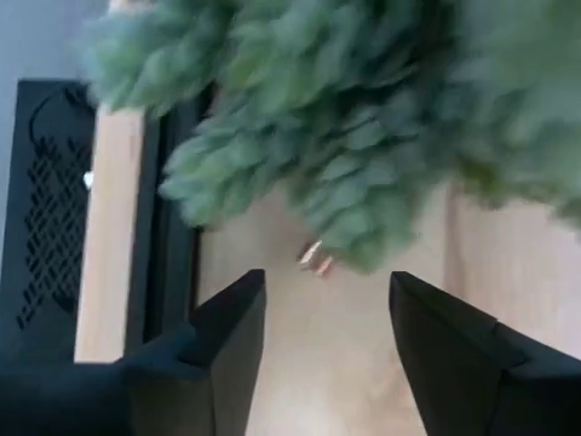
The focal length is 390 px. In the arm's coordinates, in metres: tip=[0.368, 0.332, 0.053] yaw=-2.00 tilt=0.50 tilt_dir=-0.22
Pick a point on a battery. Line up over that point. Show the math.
Battery: pixel (315, 257)
Spot straight below the gripper: (335, 286)
Error right in the image ≈ -0.009 m
Error up in the image ≈ 0.011 m
Image right, in the arm's axes = (cos(yaw), sin(yaw)) = (cos(-2.00), sin(-2.00)) = (-0.416, -0.909)
Image up, in the arm's axes = (-sin(yaw), cos(yaw)) = (0.909, -0.416)
Move = error right * image right + error up * image up = -0.009 * (-0.416, -0.909) + 0.011 * (0.909, -0.416) = (0.014, 0.004) m
Target = tip + move = (0.368, 0.332) + (0.014, 0.004) = (0.382, 0.336) m
Length of the move = sqrt(0.014^2 + 0.004^2) = 0.015 m
Lined up before the move (within 0.02 m)? 0.015 < 0.02, so yes
